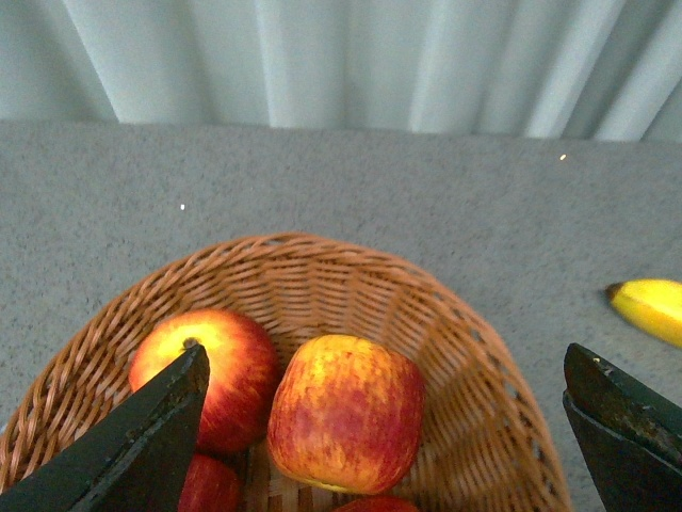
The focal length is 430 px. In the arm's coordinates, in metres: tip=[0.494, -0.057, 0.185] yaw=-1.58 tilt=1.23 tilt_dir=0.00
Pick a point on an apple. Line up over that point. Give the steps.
Apple: pixel (347, 410)
Going straight down, the gripper lands at: (358, 459)
Gap right in the picture ≈ -0.005 m
Gap up in the picture ≈ 0.018 m
Picture right, in the arm's axes = (cos(yaw), sin(yaw)) = (cos(-1.58), sin(-1.58)) = (-0.009, -1.000)
Picture up, in the arm's axes = (-sin(yaw), cos(yaw)) = (1.000, -0.009)
Move = gap right × picture right + gap up × picture up = -0.005 × (-0.009, -1.000) + 0.018 × (1.000, -0.009) = (0.018, 0.005) m
New position = tip + move = (0.494, -0.057) + (0.018, 0.005) = (0.512, -0.052) m
Length of the move = √(0.018² + 0.005²) = 0.019 m
Lined up before moving (within 0.02 m)? 0.019 < 0.02, so yes
